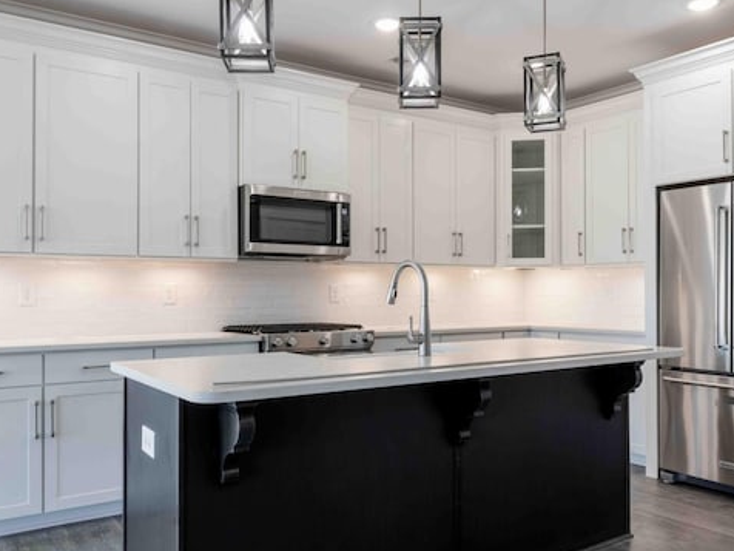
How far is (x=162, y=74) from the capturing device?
400 cm

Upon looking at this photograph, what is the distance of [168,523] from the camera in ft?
6.88

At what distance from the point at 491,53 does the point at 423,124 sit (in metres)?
0.77

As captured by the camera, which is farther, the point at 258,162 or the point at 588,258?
the point at 588,258

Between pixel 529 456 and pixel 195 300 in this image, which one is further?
pixel 195 300

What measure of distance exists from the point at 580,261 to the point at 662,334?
3.56 feet

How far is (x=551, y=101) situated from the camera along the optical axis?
2.72m

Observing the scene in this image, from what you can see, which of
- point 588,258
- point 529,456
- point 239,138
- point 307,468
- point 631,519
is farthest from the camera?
point 588,258

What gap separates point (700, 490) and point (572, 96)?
320 centimetres

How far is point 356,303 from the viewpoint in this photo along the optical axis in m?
5.20

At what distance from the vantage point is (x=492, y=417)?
9.09ft

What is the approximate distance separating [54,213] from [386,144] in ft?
7.61

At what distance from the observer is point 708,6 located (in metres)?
3.83

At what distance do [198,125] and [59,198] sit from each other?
90 cm

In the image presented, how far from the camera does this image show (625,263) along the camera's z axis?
491 cm

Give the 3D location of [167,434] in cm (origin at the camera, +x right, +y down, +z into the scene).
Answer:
(-61, 49, 212)

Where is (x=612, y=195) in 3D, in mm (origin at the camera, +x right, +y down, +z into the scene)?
(1787, -582, 4999)

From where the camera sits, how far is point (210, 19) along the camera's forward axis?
4053 millimetres

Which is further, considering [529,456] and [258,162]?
[258,162]

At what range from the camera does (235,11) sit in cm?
212

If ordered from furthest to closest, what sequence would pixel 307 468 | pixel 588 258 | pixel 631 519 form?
pixel 588 258 → pixel 631 519 → pixel 307 468

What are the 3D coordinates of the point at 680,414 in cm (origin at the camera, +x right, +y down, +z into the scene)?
(191, 84, 415)

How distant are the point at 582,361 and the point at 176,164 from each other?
255 cm
